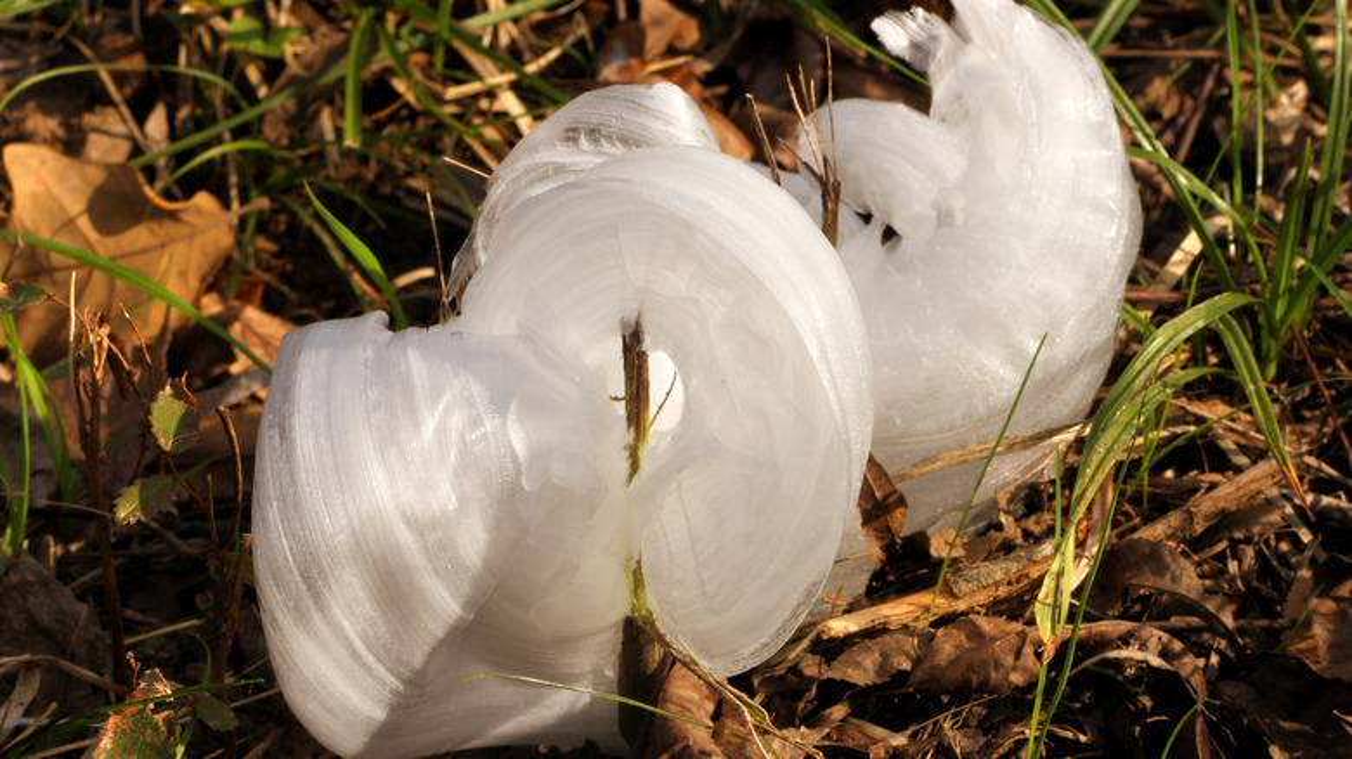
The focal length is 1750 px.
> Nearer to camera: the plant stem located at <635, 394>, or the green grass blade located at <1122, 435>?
The plant stem.
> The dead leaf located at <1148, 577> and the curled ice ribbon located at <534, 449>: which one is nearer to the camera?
The curled ice ribbon.
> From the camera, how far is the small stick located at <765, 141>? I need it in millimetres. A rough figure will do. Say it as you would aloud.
Three hundred thirty millimetres.
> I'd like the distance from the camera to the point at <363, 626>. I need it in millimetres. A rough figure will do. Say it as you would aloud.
Two hundred ninety millimetres.
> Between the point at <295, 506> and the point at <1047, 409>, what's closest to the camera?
The point at <295, 506>.
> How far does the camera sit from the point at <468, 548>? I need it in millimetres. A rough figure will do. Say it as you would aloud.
Two hundred ninety-two millimetres.
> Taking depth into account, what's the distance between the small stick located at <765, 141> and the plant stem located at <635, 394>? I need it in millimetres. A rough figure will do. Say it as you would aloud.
Sixty-six millimetres.
